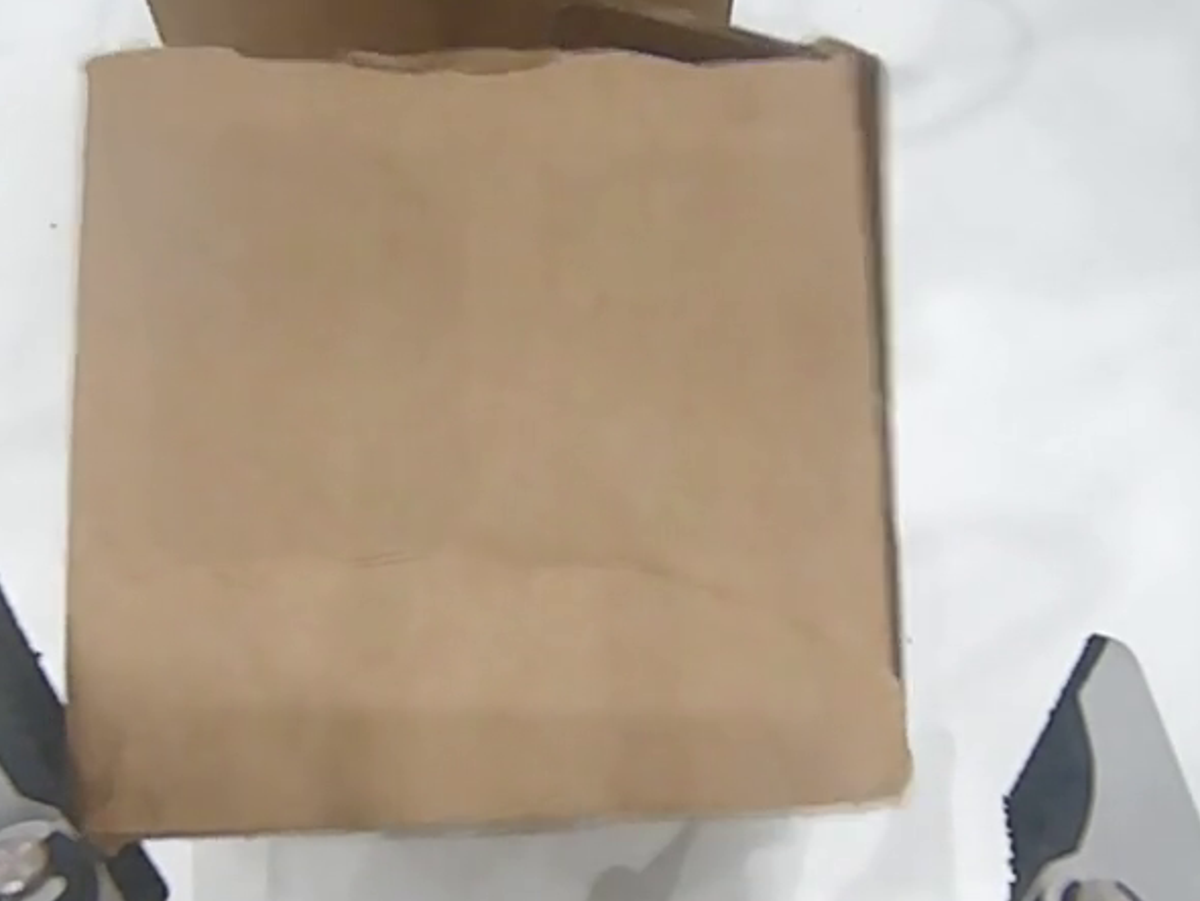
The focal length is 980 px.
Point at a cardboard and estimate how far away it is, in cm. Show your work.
Position in the image: (481, 458)
Endpoints: (80, 280), (878, 250)
Span in the image = √((878 − 80)² + (280 − 250)²) = 799 px
Real span ≈ 8.4 cm
Depth = focal length × real span ÷ span in the image = 980 × 8.4 ÷ 799 = 10.3 cm
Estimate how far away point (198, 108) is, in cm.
10.2
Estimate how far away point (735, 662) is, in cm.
9.6
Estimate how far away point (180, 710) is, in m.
0.094
